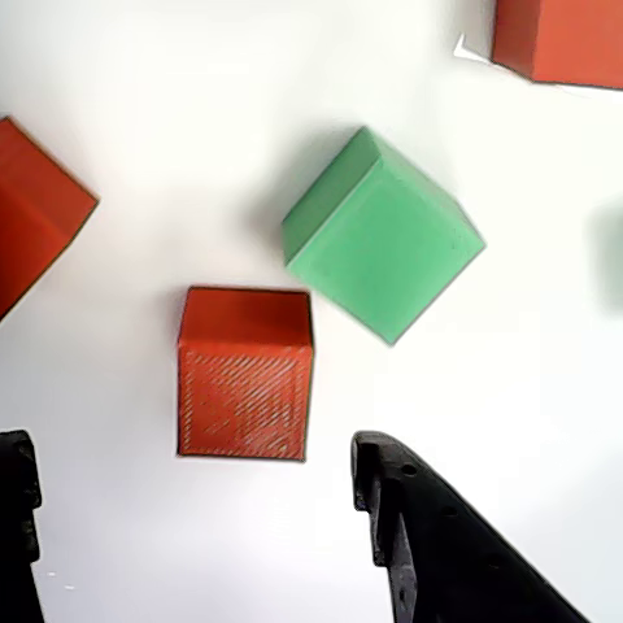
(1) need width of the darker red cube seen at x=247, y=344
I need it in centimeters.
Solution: Around 2 cm, I'd say.
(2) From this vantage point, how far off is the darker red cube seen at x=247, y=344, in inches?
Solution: 4 in from the camera.
